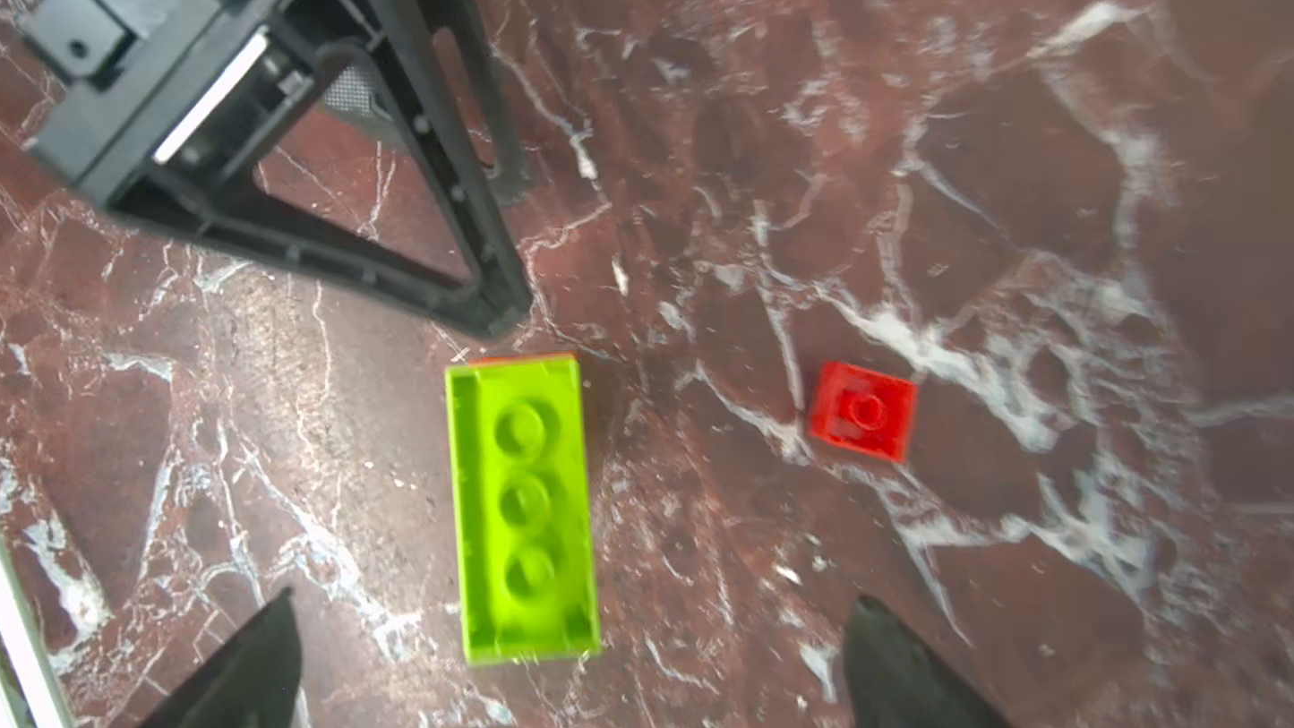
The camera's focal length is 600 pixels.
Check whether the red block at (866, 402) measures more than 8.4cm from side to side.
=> Nope
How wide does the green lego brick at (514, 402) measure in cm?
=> 3.2cm
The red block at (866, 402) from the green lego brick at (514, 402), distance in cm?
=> 17.6cm
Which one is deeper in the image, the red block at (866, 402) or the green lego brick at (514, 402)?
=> The red block
